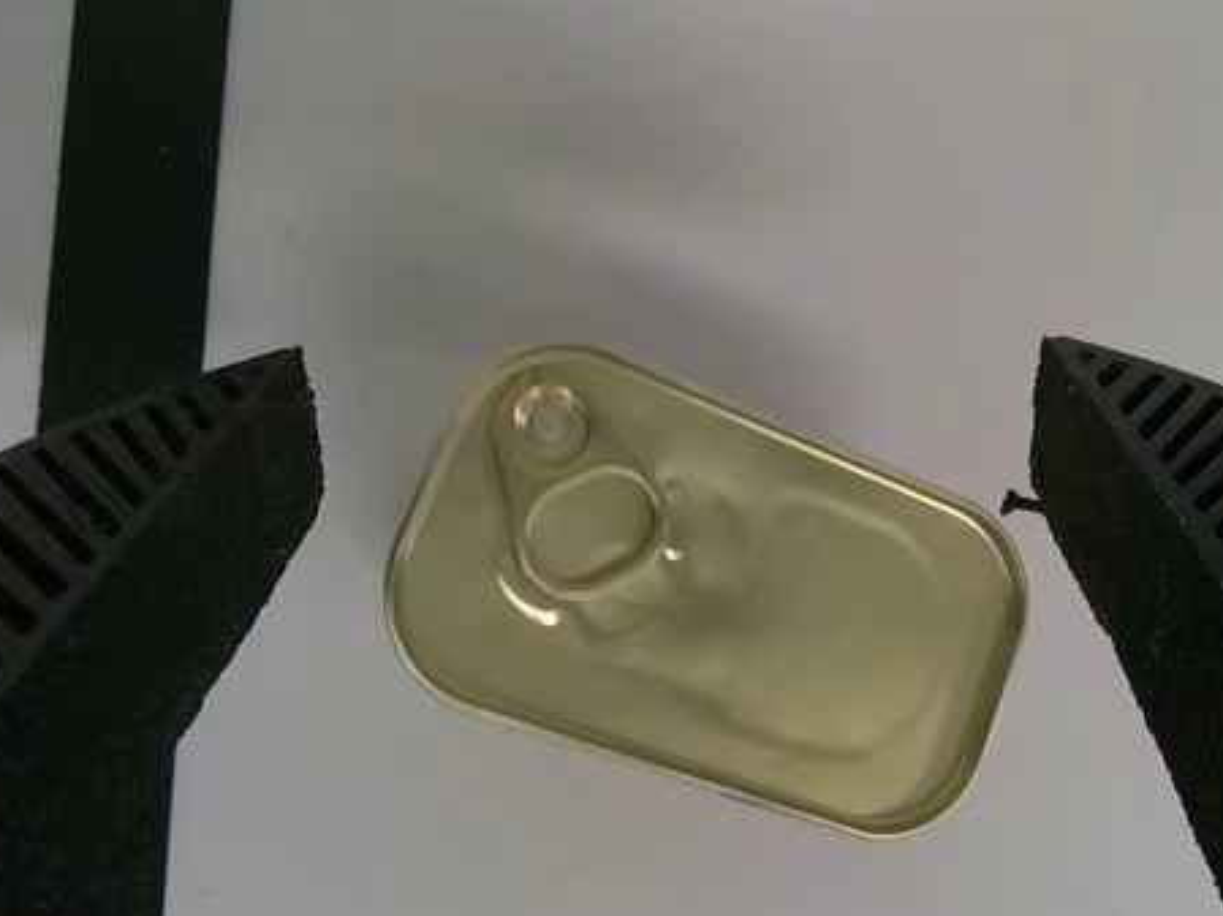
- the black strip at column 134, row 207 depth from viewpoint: 18.1 centimeters
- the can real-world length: 12.7 centimeters
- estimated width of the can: 6.9 centimeters
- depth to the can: 20.3 centimeters
